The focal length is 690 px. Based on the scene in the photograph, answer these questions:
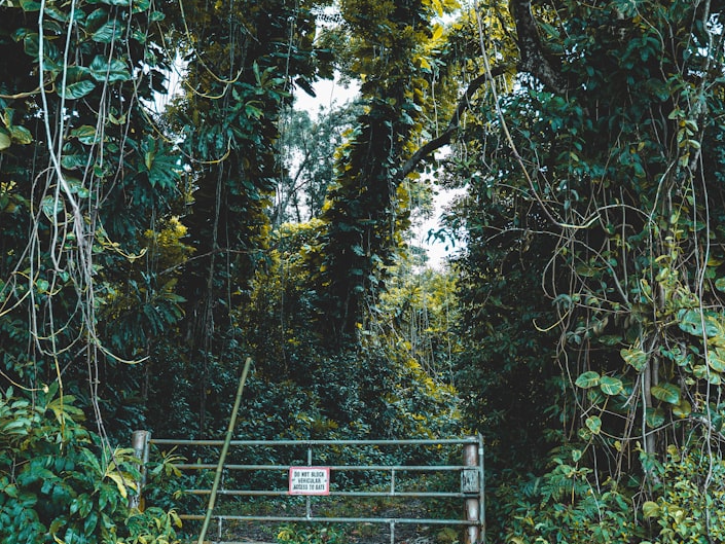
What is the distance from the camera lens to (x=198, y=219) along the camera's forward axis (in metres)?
8.40

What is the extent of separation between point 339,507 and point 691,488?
4.10 metres

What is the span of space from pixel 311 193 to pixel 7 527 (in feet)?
28.9

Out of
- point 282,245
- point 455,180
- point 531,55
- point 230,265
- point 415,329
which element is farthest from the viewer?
point 415,329

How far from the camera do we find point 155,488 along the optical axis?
5.05 m

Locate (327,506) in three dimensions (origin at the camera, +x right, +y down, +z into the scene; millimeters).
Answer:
(-371, 2492, 7271)

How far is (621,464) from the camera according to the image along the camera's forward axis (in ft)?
14.6

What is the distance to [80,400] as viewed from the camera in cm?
483

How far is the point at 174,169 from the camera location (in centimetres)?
481

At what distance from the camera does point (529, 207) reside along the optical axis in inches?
203

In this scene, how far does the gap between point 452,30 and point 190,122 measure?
439 cm

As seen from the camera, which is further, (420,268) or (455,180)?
(420,268)

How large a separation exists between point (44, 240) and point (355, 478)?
5706 mm

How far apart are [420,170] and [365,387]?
10.6ft

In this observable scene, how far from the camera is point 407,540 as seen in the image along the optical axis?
568 centimetres

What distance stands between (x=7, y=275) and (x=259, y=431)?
4568mm

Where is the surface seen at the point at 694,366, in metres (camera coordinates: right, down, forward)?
(2.08, 0.59, 4.29)

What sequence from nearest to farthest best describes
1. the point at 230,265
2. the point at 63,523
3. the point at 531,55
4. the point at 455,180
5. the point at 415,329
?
the point at 63,523
the point at 531,55
the point at 455,180
the point at 230,265
the point at 415,329

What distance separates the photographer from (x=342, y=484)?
27.7 feet

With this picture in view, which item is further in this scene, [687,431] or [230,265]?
[230,265]

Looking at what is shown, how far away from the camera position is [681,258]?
457cm

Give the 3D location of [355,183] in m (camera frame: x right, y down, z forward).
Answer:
(-0.10, -1.22, 9.55)

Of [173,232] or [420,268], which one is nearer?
[173,232]
